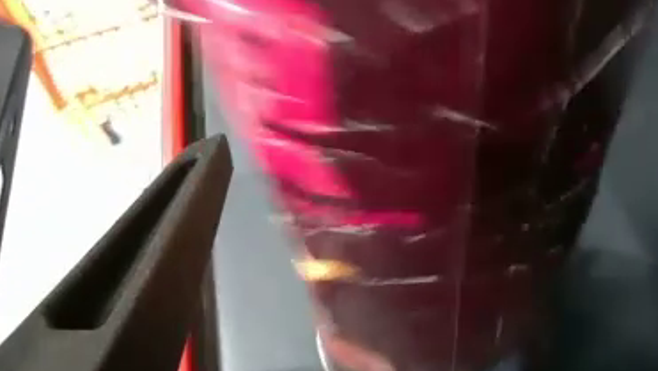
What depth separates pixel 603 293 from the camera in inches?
7.25

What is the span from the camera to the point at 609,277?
18.7cm

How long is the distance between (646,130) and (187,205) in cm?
19.4

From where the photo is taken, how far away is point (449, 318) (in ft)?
0.355

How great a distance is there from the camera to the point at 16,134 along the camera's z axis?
465 mm

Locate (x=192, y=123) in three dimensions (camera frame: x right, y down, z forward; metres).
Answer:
(-0.054, -0.026, 0.246)

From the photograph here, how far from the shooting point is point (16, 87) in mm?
472

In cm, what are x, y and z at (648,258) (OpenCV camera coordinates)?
(11.1, 2.5, 18.8)

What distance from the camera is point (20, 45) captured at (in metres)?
0.494

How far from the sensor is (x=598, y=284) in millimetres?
186

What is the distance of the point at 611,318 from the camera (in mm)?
178
